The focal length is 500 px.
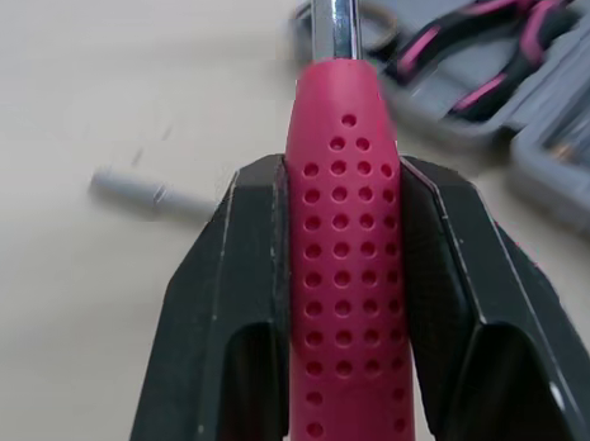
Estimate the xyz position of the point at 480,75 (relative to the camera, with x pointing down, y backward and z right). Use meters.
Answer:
(-0.075, -0.249, 0.095)

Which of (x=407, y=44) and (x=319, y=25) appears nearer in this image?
(x=319, y=25)

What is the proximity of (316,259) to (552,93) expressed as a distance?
210mm

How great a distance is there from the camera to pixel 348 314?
0.079 meters

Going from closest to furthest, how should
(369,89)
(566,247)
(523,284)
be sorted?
(523,284), (369,89), (566,247)

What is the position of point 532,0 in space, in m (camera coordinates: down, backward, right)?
(-0.126, -0.273, 0.136)

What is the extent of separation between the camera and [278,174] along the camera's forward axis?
0.269 feet

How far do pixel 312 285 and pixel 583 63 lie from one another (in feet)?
0.786

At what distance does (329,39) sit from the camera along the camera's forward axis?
95 millimetres

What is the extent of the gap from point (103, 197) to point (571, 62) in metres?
0.245

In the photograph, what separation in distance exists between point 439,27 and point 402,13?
41 mm

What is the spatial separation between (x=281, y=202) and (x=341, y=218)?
11mm

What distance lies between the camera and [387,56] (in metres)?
0.262

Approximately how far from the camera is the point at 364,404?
78 mm

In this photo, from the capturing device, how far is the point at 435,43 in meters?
0.254

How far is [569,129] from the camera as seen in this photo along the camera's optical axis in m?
0.218

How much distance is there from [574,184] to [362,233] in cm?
15.6

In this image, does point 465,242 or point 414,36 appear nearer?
point 465,242

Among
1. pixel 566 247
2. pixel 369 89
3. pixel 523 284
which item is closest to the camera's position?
pixel 523 284

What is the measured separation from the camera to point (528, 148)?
212 mm

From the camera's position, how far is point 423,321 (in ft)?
0.238

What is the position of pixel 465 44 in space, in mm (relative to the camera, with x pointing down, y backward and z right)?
(-97, -266, 93)

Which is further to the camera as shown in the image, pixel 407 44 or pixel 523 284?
pixel 407 44
